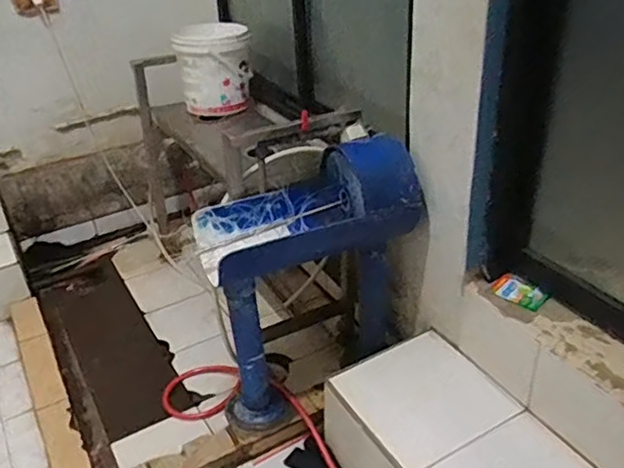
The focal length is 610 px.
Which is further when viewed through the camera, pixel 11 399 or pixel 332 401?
pixel 11 399

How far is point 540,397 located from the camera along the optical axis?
5.033 feet

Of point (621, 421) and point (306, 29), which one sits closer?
point (621, 421)

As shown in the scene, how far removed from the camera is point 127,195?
9.192 feet

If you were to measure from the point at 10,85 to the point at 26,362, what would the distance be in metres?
1.155

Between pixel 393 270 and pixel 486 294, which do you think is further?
pixel 393 270

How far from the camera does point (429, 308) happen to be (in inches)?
74.26

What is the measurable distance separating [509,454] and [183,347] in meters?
1.241

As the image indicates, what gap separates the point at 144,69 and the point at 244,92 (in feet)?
1.369

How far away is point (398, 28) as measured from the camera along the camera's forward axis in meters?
1.621

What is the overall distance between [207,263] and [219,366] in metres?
0.536

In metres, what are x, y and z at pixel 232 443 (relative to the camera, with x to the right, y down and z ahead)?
(-0.237, 0.625, 1.810)

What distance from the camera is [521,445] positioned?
1.497 meters

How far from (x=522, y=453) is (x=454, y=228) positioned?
59.9cm

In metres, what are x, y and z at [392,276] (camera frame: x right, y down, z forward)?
(0.254, 0.135, 1.901)

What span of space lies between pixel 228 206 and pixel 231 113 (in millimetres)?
709

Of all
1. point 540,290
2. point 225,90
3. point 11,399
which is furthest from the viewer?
point 225,90

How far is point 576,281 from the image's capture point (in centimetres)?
161.1

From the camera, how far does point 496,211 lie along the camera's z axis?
1616 mm

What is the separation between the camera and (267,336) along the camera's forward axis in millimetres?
2228

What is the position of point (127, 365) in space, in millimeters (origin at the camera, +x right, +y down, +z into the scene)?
(-712, 506, 2331)

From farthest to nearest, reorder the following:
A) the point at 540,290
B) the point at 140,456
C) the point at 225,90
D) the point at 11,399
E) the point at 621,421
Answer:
the point at 225,90, the point at 11,399, the point at 140,456, the point at 540,290, the point at 621,421

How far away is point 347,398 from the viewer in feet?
5.665
